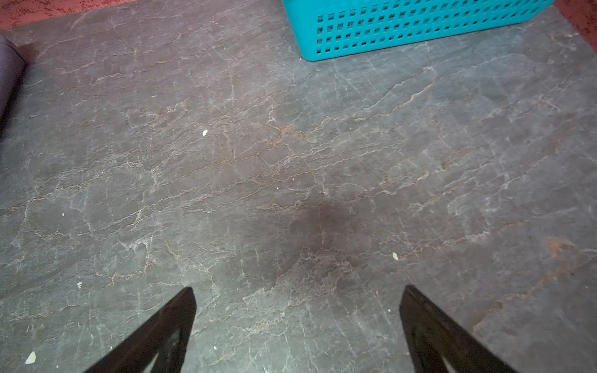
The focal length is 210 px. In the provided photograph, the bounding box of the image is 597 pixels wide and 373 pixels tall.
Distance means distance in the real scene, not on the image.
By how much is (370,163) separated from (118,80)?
35.4cm

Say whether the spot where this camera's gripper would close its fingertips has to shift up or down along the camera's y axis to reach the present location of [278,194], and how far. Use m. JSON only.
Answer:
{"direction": "up", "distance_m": 0.040}

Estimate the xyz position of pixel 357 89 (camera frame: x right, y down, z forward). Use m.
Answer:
(0.073, -0.102, 0.247)

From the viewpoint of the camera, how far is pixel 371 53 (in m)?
0.264

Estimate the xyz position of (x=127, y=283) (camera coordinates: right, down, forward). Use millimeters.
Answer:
(-156, 88, 195)

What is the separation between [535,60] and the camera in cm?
23.6

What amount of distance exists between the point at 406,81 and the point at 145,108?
1.065 ft

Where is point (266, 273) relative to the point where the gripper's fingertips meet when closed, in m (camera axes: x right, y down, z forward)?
(-0.026, 0.024, 0.092)

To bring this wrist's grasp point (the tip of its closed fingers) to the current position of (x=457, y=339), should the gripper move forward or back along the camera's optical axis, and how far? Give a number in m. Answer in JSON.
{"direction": "back", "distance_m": 0.030}

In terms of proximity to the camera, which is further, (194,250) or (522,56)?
(522,56)

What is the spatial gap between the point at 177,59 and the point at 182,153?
14.7 cm

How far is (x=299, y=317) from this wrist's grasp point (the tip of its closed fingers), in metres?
0.094

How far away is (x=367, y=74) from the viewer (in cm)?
25.4

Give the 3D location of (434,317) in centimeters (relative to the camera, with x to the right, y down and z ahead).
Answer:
(5.0, 4.5, 7.5)

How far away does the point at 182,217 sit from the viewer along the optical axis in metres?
0.213

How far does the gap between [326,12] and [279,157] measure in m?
0.138

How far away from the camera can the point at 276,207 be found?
0.680ft

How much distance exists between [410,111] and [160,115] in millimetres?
298

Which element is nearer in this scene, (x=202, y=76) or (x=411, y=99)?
(x=411, y=99)

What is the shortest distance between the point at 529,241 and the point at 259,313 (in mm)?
234

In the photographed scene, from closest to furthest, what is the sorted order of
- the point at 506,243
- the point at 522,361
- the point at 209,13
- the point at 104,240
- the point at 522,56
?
the point at 522,361 → the point at 506,243 → the point at 104,240 → the point at 522,56 → the point at 209,13

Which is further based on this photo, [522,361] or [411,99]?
[411,99]

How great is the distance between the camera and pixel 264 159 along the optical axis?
227mm

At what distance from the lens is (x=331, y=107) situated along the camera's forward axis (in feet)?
0.794

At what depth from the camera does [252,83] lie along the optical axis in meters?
0.267

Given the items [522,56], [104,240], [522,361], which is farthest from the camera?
[522,56]

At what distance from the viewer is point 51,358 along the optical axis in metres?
0.180
